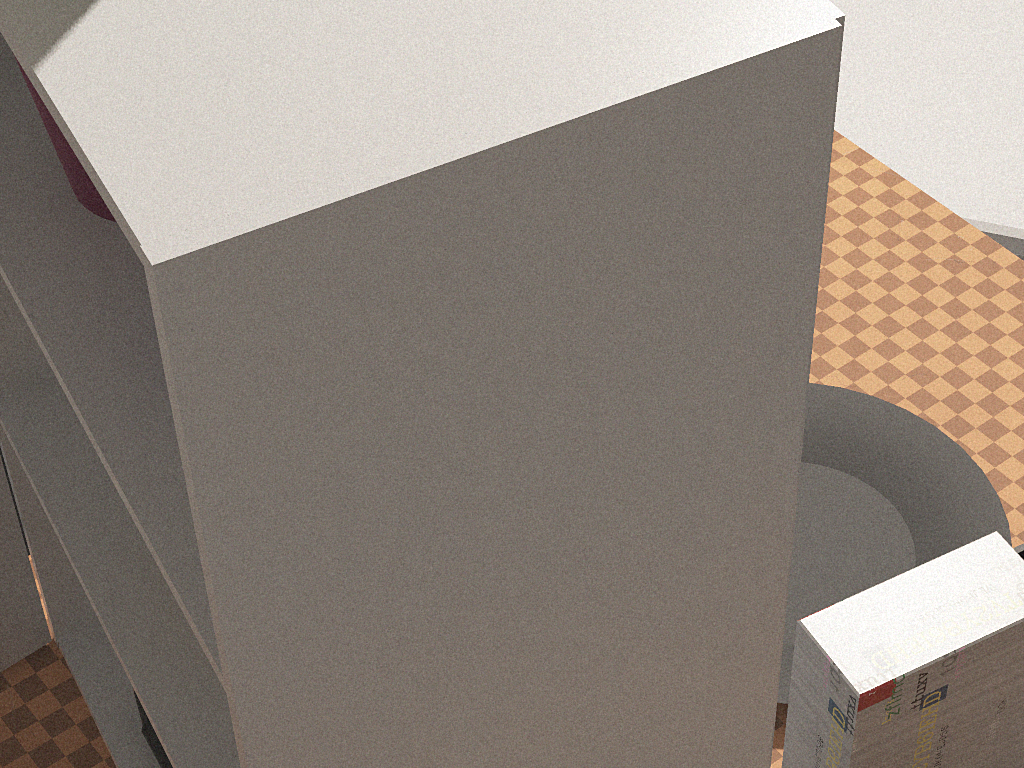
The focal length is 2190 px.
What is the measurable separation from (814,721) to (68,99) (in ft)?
1.291

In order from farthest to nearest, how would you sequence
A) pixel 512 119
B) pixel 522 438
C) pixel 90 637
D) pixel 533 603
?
pixel 90 637, pixel 533 603, pixel 522 438, pixel 512 119

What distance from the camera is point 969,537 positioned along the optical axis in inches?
39.65

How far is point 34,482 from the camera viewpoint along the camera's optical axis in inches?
33.23

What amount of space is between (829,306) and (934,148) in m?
0.890

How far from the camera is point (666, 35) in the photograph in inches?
20.56

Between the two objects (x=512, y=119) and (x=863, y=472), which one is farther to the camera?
(x=863, y=472)

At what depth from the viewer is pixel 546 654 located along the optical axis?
0.631 metres

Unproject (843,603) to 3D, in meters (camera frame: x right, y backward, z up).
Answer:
(0.117, -0.770, -0.077)

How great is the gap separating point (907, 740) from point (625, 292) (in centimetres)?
29.8

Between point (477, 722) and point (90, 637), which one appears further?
point (90, 637)

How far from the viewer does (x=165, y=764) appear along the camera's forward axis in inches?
36.26

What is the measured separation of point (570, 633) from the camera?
630mm

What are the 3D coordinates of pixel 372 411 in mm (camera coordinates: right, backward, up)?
(-34, -530, -7)

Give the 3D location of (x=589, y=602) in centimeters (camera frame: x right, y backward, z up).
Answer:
(2.2, -62.5, -6.2)

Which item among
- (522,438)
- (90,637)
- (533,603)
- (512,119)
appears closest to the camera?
(512,119)

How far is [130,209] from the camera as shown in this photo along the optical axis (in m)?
0.482

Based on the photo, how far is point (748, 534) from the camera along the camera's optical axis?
2.105ft

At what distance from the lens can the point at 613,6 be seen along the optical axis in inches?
20.91

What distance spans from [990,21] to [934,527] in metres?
1.207

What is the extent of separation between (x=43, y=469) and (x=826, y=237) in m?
0.493

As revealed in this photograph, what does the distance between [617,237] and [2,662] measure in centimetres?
53.5

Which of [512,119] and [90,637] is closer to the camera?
[512,119]
